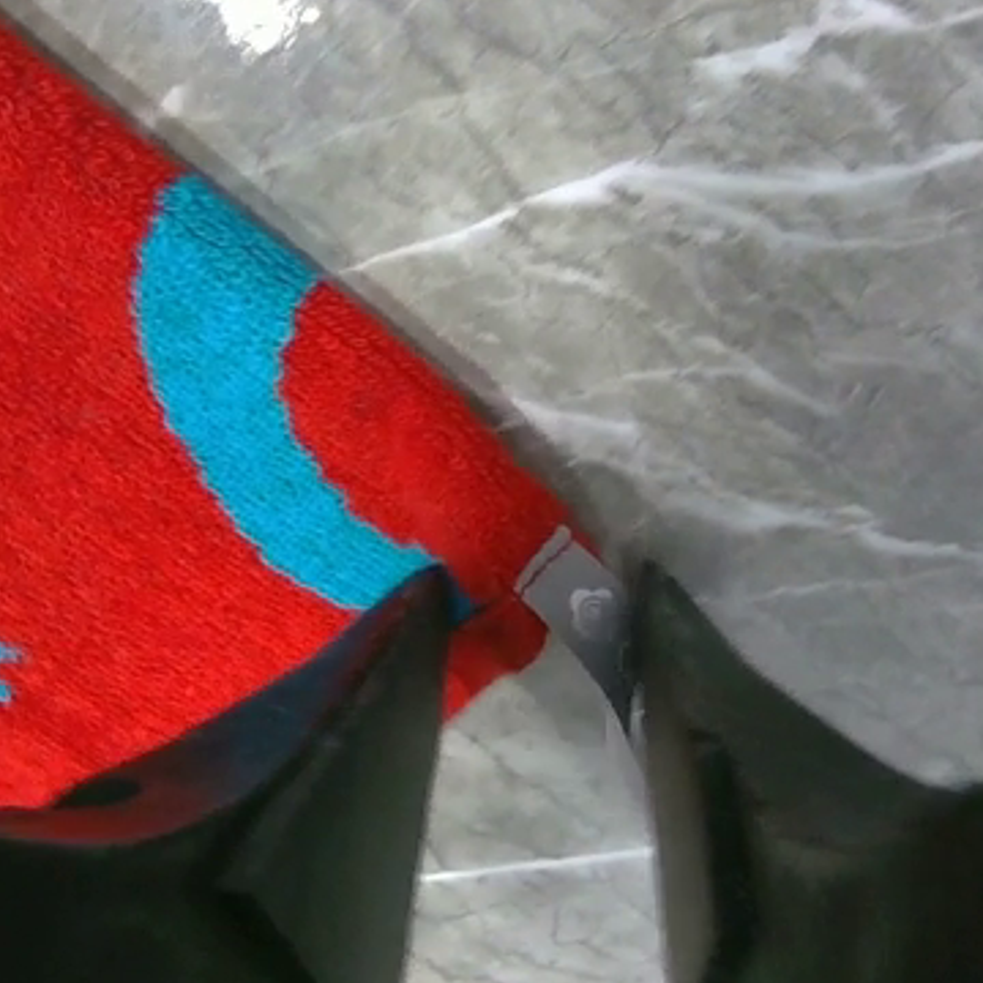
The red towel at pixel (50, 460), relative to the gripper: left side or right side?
left

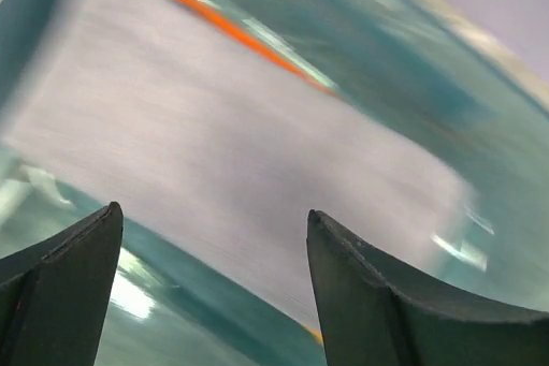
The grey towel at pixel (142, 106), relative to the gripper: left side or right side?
left

